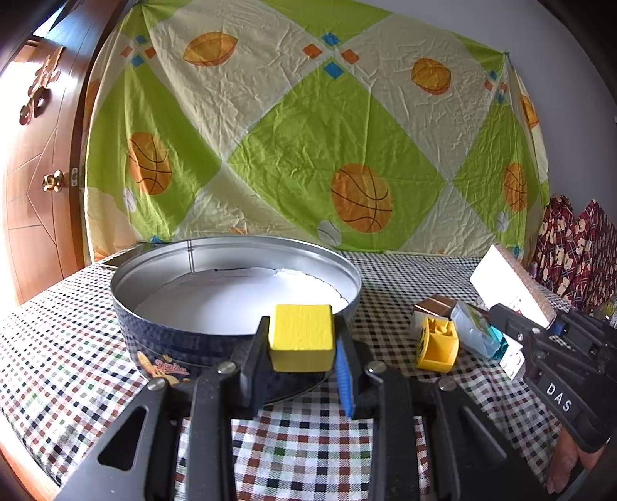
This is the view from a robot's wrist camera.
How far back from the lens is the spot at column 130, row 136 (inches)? 15.9 inches
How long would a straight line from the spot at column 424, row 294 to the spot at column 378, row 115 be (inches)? 15.8 inches
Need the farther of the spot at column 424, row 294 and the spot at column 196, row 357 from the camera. the spot at column 424, row 294
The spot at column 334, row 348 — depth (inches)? 3.8 inches
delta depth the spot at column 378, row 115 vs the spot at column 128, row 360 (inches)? 11.0 inches
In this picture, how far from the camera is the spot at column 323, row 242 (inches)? 22.4 inches
